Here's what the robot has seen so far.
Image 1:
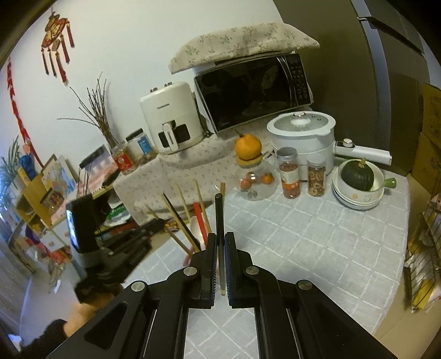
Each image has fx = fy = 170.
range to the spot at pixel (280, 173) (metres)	0.457
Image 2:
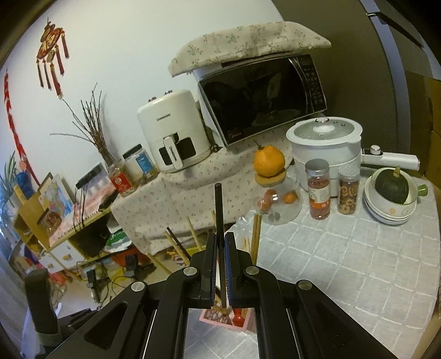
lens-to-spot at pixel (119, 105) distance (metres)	0.676
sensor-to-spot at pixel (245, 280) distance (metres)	0.077
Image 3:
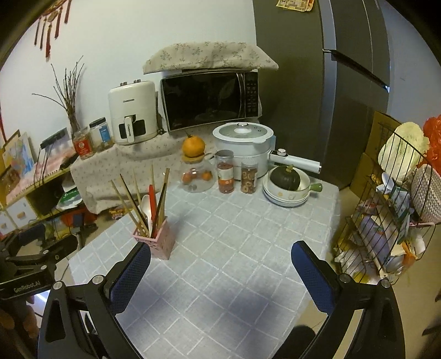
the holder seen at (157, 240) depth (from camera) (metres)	0.350
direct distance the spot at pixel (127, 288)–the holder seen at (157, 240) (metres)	0.299
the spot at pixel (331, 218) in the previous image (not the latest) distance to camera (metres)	0.369
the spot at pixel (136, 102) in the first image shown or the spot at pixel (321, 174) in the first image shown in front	spot at pixel (321, 174) in the first image shown
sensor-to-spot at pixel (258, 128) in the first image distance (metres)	0.683
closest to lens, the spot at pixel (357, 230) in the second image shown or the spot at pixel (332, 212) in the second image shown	spot at pixel (357, 230) in the second image shown
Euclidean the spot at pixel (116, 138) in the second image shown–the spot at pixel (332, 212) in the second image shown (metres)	1.004
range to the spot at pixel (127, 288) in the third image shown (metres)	0.071
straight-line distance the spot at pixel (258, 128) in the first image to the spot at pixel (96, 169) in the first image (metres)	1.054
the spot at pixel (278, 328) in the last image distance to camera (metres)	0.261
